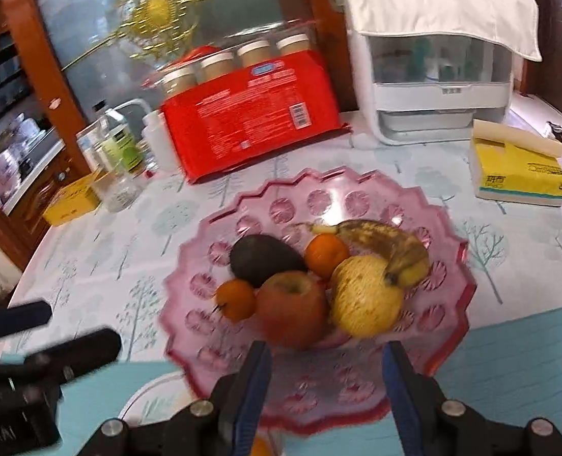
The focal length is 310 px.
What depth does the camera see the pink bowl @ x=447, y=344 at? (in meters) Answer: About 0.18 m
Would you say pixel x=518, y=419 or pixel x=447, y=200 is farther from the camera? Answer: Pixel x=447, y=200
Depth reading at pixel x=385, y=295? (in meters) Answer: About 0.22 m
